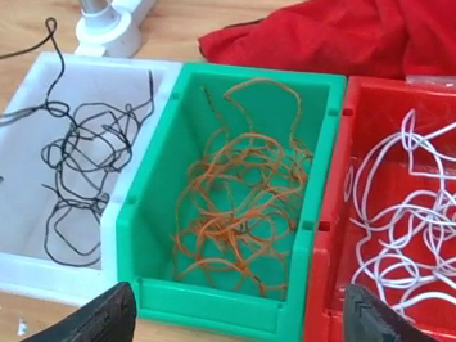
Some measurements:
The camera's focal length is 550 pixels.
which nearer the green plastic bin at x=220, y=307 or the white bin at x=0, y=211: green plastic bin
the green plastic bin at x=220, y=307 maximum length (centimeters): 18
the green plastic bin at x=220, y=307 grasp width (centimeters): 12
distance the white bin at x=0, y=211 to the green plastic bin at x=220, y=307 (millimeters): 183
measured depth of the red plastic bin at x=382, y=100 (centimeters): 38
